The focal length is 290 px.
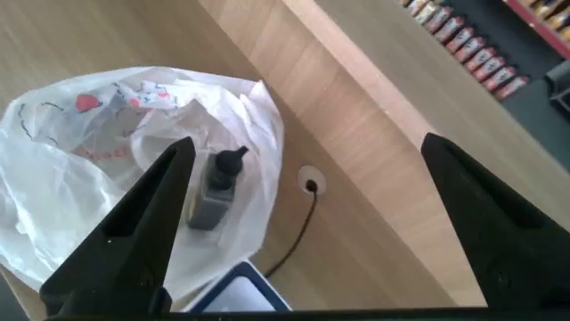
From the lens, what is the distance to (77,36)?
45.2cm

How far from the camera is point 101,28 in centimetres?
47.7

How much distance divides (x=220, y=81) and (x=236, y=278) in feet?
0.805

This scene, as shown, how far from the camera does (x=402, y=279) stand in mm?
523

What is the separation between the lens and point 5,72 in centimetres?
38.1

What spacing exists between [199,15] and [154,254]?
62.7 centimetres

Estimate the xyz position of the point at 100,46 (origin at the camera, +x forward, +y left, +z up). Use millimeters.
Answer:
(462, 298, 181)

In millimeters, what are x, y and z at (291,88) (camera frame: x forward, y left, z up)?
(559, -13, 136)

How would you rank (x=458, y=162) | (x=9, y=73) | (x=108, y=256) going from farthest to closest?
1. (x=9, y=73)
2. (x=458, y=162)
3. (x=108, y=256)

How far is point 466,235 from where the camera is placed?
9.3 centimetres

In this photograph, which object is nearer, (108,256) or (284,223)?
(108,256)

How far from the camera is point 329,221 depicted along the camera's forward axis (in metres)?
0.514

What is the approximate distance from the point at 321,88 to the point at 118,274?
0.487 metres

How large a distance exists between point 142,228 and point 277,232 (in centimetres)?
39.9

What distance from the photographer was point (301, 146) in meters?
0.565

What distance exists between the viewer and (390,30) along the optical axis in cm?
34.9

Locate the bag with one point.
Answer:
(90, 152)

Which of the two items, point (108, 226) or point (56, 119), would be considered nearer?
point (108, 226)
